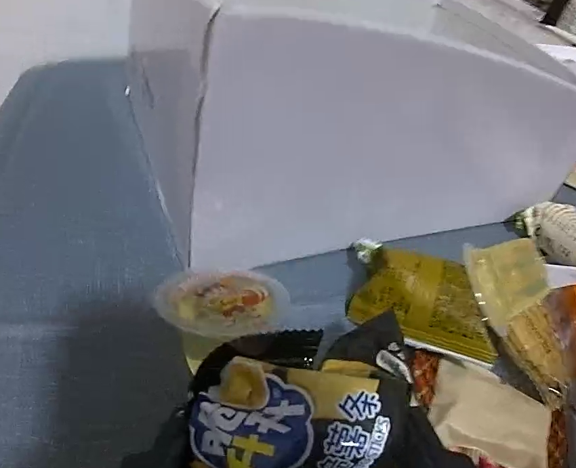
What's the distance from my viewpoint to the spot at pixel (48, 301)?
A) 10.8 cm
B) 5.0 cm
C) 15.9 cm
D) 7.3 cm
C
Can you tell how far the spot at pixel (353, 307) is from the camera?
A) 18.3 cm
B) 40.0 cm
A
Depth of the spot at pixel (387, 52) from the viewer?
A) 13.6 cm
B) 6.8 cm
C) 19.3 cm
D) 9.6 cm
A
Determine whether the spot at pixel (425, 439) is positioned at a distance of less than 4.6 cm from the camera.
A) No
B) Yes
A
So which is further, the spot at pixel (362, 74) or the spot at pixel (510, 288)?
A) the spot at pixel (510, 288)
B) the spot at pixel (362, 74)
A
